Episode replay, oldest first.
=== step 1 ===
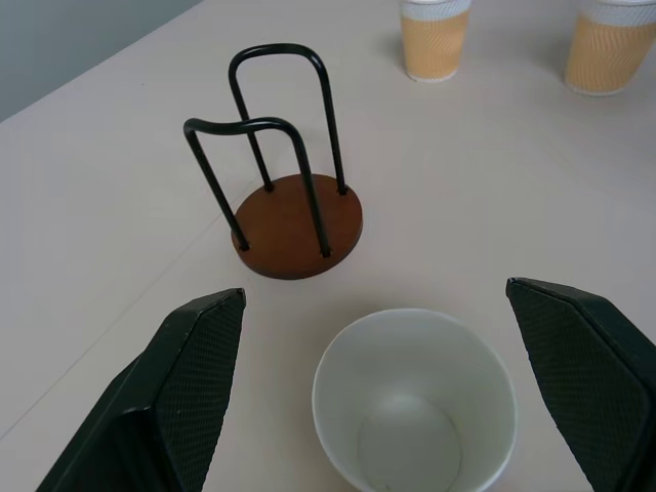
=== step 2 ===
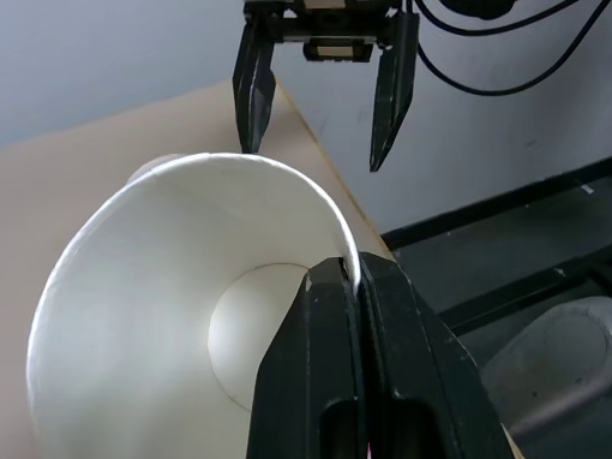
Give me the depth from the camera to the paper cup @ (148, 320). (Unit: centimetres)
Approx. 12.9 centimeters.
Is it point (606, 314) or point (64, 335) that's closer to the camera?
Point (64, 335).
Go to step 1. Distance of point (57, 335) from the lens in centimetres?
Approx. 28.4 centimeters.
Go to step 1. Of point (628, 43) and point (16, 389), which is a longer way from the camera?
Point (628, 43).
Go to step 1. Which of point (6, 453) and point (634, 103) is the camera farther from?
Point (634, 103).
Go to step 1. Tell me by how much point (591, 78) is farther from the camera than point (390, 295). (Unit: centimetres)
Approx. 8.0 centimeters.
